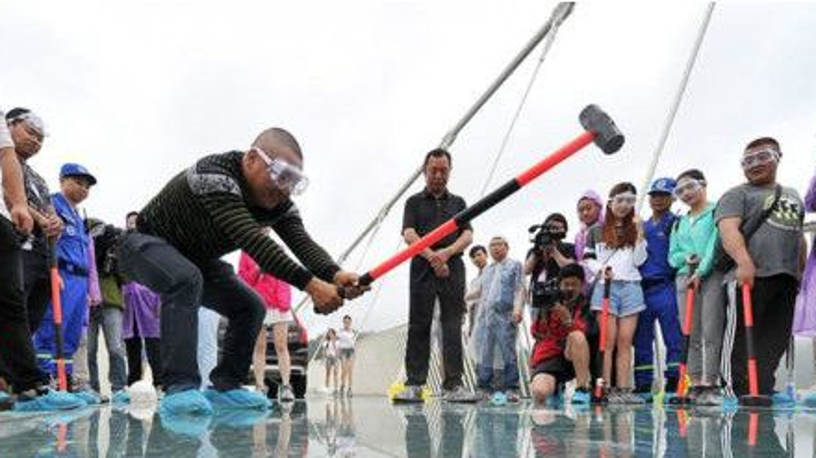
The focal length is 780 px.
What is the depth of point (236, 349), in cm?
377.2
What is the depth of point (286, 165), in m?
3.302
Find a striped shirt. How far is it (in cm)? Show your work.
Pixel: (232, 223)
Edges: (160, 191), (340, 269)
Span in the image = √((340 - 160)² + (269 - 191)²) = 196 px
Physical span ≈ 86.2 cm
Depth = focal length × physical span / span in the image = 780 × 86.2 / 196 = 343.0 cm
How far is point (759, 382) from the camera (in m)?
4.359
